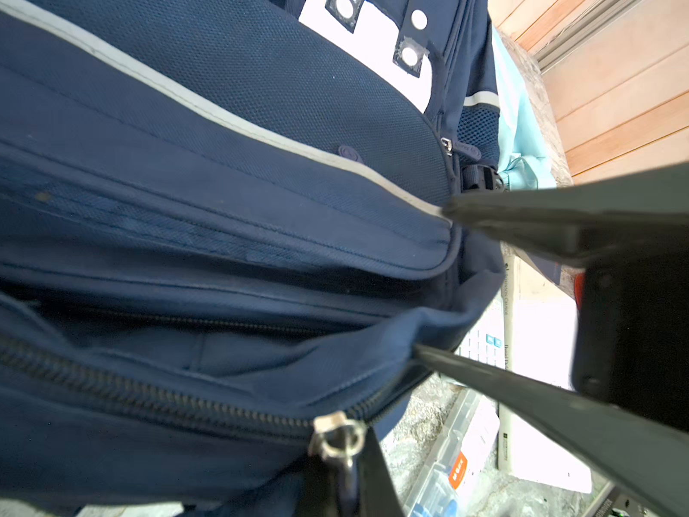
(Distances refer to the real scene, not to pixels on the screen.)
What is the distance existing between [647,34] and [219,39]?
80.7 centimetres

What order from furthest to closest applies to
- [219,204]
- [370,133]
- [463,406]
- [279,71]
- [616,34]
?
[616,34] > [463,406] > [370,133] > [279,71] > [219,204]

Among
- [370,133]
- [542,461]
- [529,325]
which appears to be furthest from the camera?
[529,325]

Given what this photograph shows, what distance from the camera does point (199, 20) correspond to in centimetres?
13.2

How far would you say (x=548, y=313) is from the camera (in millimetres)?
358

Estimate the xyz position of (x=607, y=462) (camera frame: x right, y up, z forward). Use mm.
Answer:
(63, -45, 67)

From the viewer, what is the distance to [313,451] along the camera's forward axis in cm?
7.2

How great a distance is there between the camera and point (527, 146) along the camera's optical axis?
14.52 inches

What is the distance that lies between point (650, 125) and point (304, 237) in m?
0.773

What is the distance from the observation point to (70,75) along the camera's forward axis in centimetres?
9.0

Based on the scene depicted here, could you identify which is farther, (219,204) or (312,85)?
(312,85)

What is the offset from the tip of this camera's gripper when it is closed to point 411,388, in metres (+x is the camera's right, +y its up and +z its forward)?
(0.024, 0.010, 0.009)

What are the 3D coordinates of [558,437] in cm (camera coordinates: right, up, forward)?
(5.5, -4.3, 7.3)

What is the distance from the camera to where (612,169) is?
59.5cm

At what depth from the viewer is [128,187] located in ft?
0.278

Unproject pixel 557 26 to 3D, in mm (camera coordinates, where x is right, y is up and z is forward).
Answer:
(448, 454, 618)

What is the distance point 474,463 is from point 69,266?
0.287 m

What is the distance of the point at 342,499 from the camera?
0.206ft

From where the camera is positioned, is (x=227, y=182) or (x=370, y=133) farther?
(x=370, y=133)

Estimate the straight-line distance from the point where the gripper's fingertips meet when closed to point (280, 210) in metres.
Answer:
0.075

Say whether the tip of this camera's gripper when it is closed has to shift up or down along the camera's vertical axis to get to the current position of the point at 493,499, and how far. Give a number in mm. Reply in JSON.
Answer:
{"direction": "down", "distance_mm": 148}

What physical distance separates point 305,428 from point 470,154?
0.241m

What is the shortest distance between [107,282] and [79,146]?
0.121 ft

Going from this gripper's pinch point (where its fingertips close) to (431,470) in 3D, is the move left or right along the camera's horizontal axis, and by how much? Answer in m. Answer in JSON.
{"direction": "right", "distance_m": 0.068}

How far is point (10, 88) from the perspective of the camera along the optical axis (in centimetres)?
8.0

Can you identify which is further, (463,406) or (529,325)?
(529,325)

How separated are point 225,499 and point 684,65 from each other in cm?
85.6
